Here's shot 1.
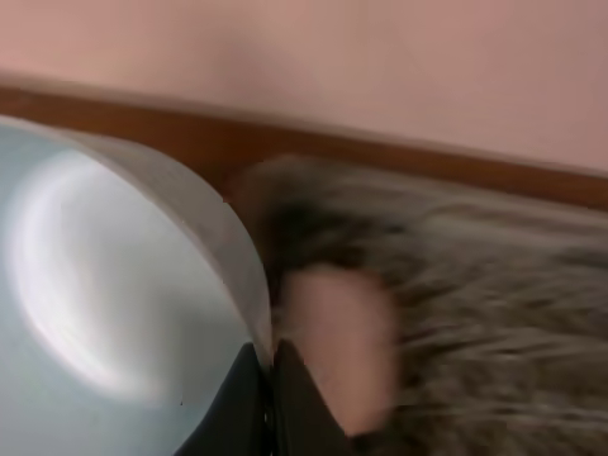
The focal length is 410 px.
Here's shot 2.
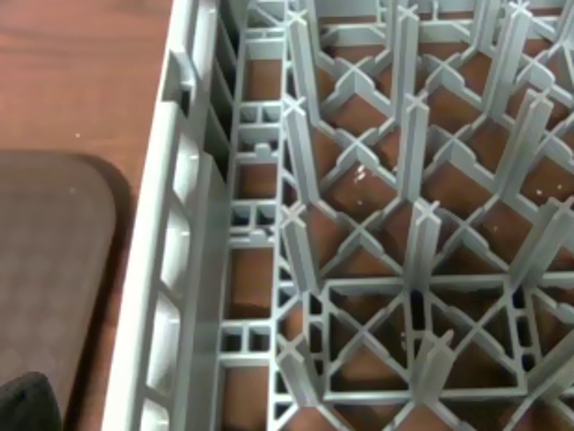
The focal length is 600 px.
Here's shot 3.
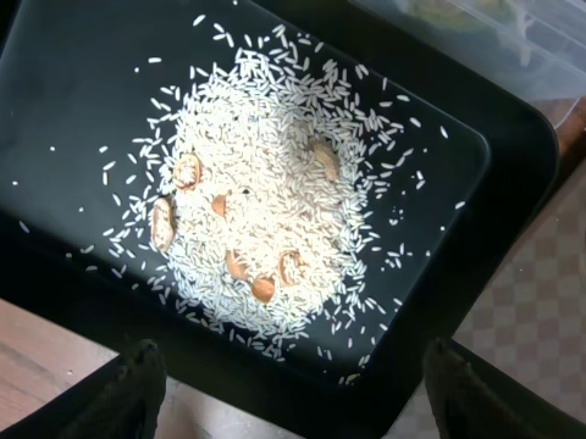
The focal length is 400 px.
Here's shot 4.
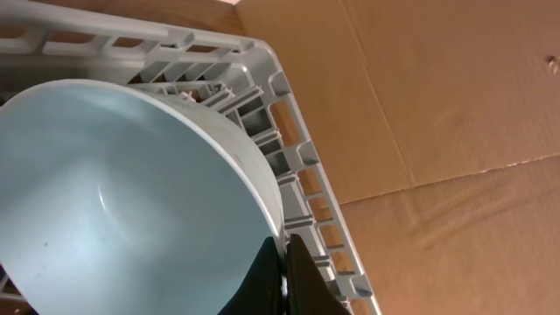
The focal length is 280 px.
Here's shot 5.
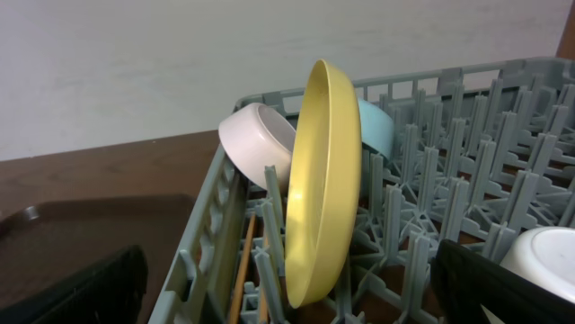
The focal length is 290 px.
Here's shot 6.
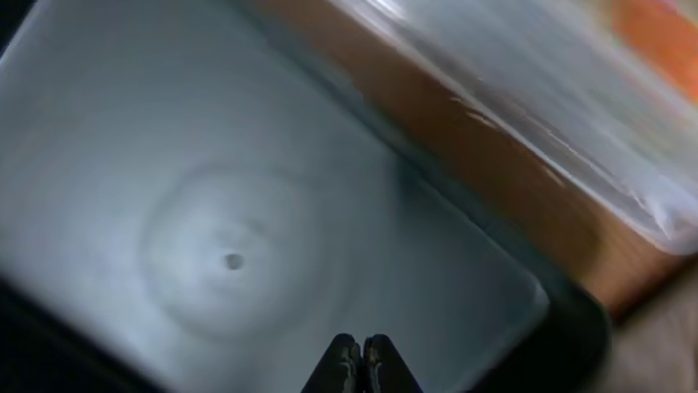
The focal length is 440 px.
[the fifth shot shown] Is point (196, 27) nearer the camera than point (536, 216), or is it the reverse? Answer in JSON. {"estimate": "point (536, 216)"}
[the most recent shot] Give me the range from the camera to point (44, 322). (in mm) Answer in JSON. {"estimate_mm": 204}
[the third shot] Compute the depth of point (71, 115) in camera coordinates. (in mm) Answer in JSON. {"estimate_mm": 203}
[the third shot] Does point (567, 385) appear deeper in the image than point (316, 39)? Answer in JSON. {"estimate": true}
